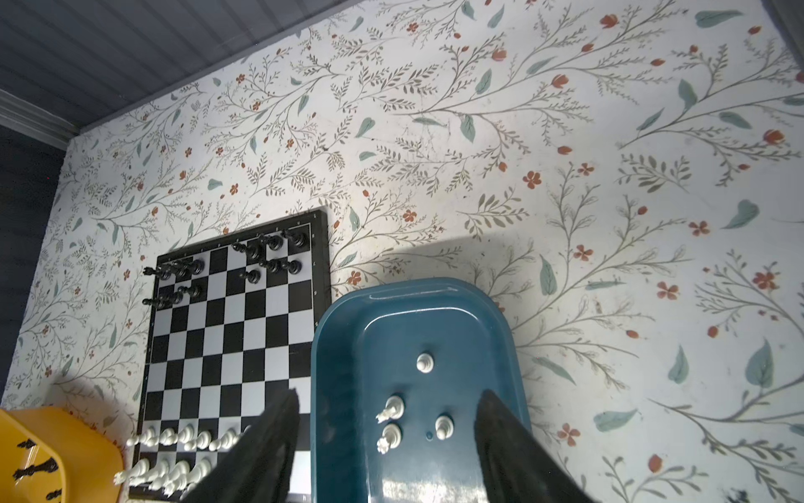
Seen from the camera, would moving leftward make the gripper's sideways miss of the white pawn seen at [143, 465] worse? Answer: No.
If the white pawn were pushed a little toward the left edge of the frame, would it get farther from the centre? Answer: Yes.
